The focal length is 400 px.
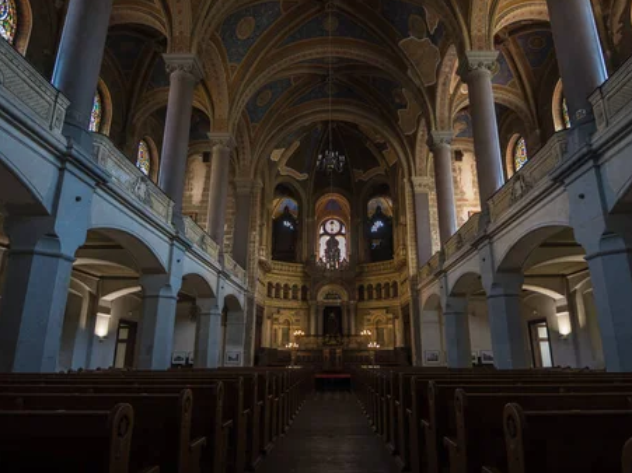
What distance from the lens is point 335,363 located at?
22666mm

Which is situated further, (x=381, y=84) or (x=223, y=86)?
(x=381, y=84)

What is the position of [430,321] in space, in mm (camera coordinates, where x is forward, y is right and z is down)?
(18251, 5338, 3939)

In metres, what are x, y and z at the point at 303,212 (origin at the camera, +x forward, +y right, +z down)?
(29.77, -0.92, -1.82)

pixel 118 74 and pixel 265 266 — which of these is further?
pixel 265 266

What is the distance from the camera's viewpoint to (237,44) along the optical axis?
16.9 meters

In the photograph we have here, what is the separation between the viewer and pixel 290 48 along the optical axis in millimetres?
18485

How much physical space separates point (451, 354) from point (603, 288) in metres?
7.77

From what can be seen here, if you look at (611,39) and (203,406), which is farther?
(611,39)

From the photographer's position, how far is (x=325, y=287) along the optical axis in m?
28.0

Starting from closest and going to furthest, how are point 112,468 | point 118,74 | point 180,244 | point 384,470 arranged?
point 112,468 < point 384,470 < point 180,244 < point 118,74

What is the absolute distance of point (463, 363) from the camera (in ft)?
40.5

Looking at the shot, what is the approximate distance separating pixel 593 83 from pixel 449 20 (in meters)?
7.85

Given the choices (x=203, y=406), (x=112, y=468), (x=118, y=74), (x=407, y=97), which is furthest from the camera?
(x=407, y=97)

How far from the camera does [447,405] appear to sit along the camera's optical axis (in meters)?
3.11

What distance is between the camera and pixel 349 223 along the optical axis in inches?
1187

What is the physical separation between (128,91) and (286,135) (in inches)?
360

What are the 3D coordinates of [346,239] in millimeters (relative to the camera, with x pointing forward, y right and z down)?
(30284, 2374, 280)

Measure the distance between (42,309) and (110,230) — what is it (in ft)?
8.12

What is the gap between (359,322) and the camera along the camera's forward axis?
27.3 metres

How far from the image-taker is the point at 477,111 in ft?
39.0

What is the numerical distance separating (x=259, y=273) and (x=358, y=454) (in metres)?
20.5

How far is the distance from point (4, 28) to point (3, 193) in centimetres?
903
